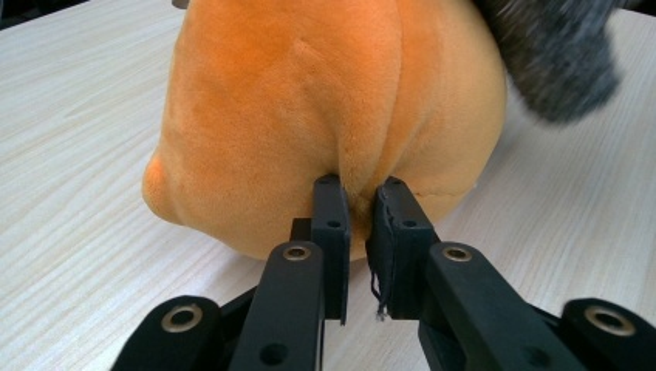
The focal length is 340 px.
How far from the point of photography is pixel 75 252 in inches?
6.45

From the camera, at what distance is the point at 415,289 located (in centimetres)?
8.0

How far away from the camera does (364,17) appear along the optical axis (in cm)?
10.4

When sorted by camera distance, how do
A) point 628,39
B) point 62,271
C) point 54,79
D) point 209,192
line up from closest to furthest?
point 209,192 → point 62,271 → point 54,79 → point 628,39

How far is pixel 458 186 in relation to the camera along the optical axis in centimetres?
13.2

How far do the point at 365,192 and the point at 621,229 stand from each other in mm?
156

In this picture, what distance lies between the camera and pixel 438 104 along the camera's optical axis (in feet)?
0.380

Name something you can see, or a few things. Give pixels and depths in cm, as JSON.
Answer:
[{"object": "orange plush", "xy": [325, 108], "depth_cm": 11.1}]

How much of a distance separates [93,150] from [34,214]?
4.9cm

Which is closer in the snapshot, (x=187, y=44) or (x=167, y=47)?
(x=187, y=44)

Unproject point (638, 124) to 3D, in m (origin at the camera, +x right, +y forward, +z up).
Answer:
(0.205, 0.220, 0.041)

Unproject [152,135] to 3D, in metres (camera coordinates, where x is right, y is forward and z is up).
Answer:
(-0.114, 0.217, 0.033)

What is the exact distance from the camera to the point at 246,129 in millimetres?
118

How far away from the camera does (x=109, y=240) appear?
16.8 centimetres

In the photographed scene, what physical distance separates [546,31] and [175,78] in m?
0.143

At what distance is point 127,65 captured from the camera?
269 mm

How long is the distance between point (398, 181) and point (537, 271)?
0.341 feet

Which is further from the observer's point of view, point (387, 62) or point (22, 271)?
point (22, 271)
